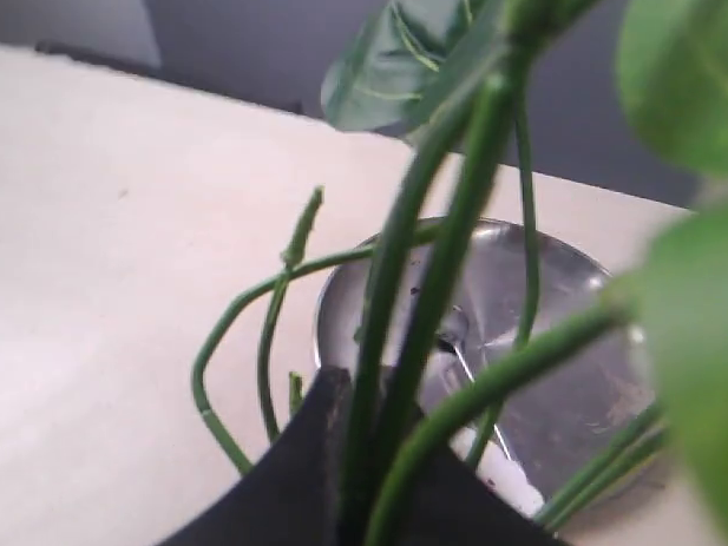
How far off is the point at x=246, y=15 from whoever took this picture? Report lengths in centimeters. Approximately 92 centimeters.
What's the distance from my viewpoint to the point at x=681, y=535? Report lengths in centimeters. Somewhere near 36 centimeters.
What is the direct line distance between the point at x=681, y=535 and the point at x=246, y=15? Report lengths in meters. I'd say 0.89 meters.
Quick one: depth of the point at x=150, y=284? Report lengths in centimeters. About 47 centimeters from the camera.
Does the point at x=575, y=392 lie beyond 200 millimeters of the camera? Yes
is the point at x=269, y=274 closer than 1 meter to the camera Yes
